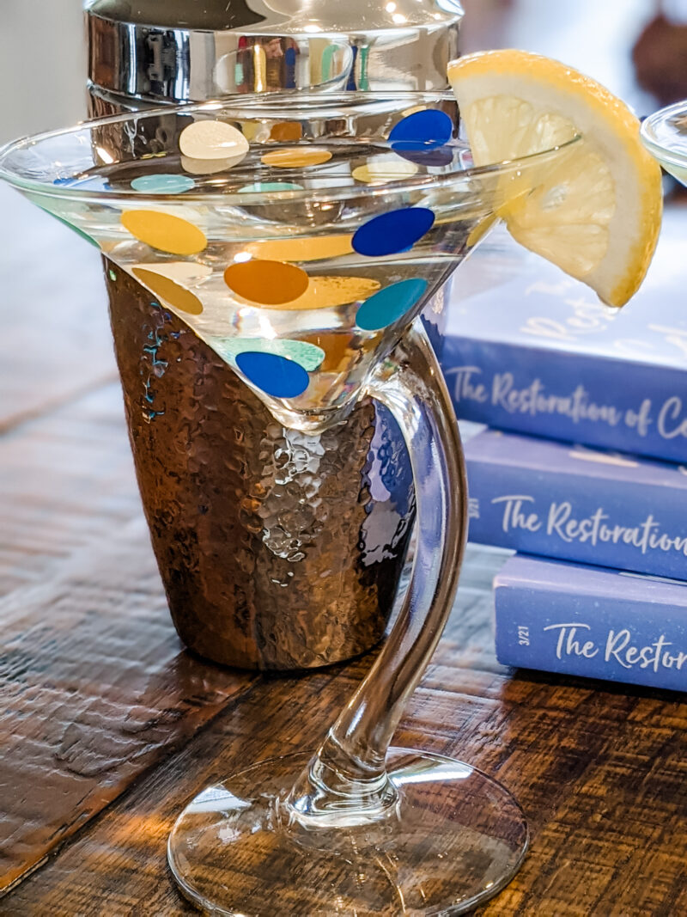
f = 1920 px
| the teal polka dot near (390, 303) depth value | 0.364 m |
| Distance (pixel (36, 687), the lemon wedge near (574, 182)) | 0.189 m |
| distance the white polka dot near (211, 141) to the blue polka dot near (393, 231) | 0.088 m |
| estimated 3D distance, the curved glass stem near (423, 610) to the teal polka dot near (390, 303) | 0.078 m |
